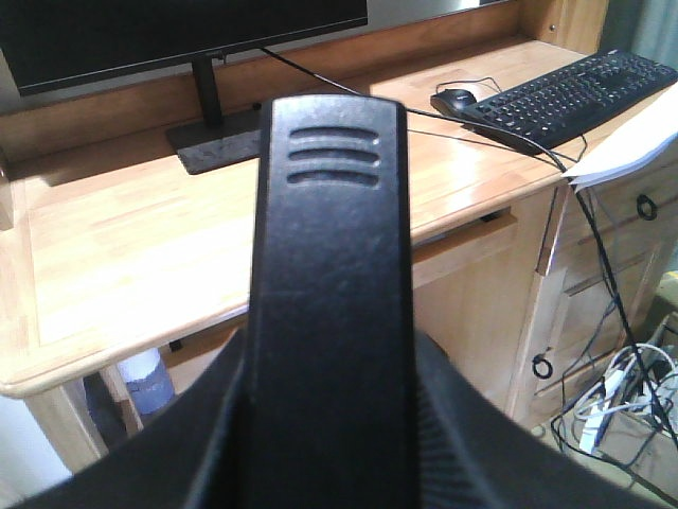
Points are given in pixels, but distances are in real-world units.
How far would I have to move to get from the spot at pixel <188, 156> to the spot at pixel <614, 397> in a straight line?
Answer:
1.044 m
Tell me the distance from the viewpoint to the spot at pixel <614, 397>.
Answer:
1.166 m
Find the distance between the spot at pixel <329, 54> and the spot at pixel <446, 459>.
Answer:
1.067 m
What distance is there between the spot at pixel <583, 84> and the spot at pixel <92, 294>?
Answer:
0.858 m
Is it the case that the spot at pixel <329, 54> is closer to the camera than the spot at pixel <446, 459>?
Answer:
No
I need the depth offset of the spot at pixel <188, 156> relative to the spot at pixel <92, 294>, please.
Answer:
0.255 m
